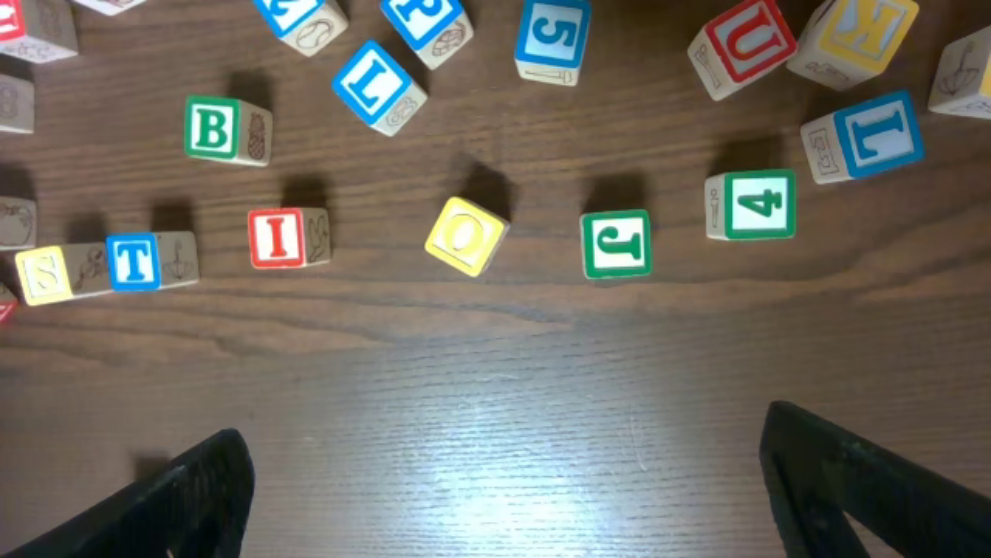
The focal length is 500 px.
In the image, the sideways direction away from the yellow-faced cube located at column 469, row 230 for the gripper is right.
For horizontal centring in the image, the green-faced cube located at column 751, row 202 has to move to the left.
